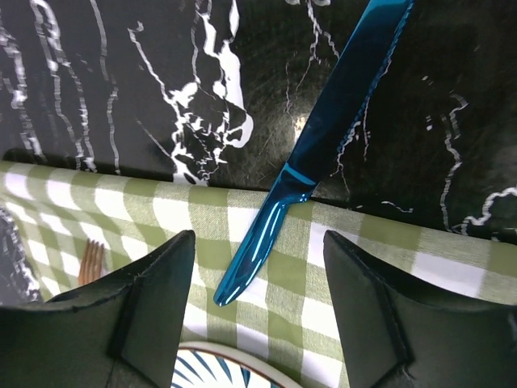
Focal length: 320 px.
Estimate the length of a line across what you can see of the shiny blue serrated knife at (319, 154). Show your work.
Actual size ≈ 2.0 cm
Edges: (296, 142), (333, 162)
Size in pixels = sqrt((333 - 296)^2 + (162 - 142)^2) = 42 px
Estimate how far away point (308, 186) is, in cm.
15.8
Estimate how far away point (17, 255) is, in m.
0.364
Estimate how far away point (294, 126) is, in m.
0.153
